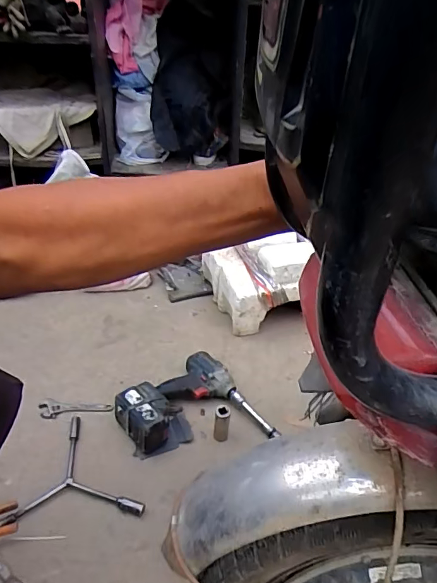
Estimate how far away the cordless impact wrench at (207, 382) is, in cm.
84.1
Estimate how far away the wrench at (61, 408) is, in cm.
85.2
